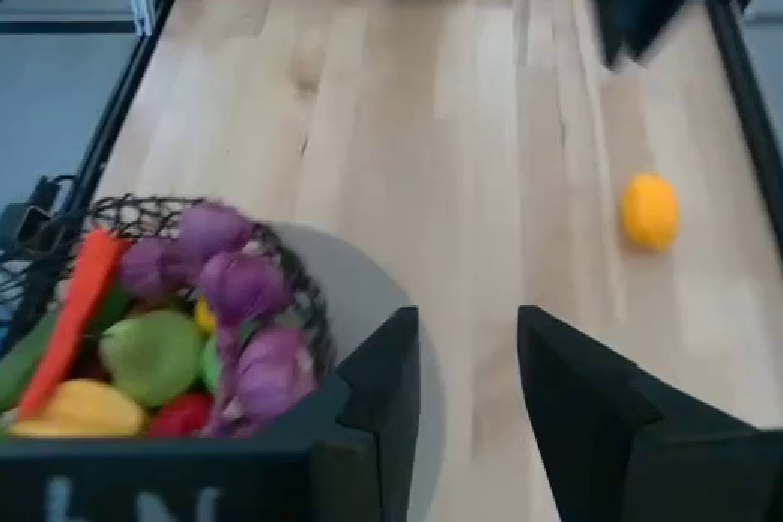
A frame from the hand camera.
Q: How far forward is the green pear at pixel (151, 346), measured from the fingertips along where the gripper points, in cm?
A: Around 21.9cm to go.
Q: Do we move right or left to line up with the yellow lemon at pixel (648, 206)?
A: That's right.
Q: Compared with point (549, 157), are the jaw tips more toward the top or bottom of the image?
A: The jaw tips are nearer the bottom of the image than point (549, 157).
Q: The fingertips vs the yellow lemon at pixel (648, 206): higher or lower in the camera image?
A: The fingertips are lower in the camera image.
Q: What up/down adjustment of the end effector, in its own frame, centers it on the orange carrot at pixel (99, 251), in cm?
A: Shift 8.0cm down.
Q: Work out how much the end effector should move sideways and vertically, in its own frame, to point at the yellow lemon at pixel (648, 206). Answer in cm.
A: The gripper should go 20.4cm to the right and 6.6cm down.
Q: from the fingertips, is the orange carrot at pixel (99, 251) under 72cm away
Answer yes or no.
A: yes
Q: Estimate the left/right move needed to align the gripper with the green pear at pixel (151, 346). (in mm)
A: 212mm to the left, roughly.
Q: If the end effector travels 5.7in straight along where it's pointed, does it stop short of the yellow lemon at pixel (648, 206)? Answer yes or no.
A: yes
